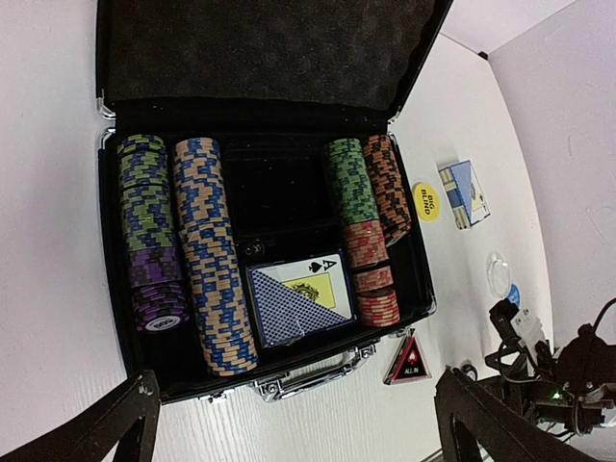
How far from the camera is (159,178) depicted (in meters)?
0.218

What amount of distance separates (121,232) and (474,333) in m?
0.444

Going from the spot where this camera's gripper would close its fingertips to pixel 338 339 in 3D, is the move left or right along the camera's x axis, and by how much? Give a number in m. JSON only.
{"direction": "right", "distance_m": 0.033}

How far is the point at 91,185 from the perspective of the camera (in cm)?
23.2

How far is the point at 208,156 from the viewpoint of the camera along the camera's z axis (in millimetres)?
236

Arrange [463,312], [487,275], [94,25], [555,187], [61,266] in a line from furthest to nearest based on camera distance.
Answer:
[555,187]
[487,275]
[463,312]
[94,25]
[61,266]

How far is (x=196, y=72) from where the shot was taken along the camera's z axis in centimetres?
23.2

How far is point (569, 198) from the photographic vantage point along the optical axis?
53.9 centimetres

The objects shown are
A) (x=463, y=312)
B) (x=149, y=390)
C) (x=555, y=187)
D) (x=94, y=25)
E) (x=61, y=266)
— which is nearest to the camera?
(x=149, y=390)

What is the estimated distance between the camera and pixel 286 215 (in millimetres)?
298

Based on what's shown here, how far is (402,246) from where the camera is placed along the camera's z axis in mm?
341

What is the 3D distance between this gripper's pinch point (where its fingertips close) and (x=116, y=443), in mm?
58

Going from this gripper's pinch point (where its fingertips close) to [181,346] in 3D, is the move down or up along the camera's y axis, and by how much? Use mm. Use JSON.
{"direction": "down", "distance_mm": 39}

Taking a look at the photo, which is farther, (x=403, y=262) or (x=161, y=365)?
(x=403, y=262)

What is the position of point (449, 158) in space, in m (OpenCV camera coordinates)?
(0.228, -0.102, 0.453)

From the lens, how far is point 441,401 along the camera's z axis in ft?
0.294

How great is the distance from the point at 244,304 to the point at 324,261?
0.275 feet

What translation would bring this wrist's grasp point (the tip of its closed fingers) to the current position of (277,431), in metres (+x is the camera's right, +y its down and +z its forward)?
(-0.019, 0.133, 0.163)

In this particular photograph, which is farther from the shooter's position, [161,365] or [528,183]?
[528,183]

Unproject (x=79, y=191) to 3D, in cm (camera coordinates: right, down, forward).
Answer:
(-18.0, -2.8, 22.7)

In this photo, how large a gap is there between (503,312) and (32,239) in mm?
462

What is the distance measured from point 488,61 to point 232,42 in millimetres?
764

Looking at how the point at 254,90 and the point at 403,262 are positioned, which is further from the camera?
the point at 403,262

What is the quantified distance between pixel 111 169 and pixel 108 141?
0.023m

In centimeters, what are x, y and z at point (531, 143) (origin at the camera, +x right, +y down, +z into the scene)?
(53.7, -18.9, 60.8)

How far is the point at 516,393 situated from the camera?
27.2 cm

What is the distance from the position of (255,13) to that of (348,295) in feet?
0.814
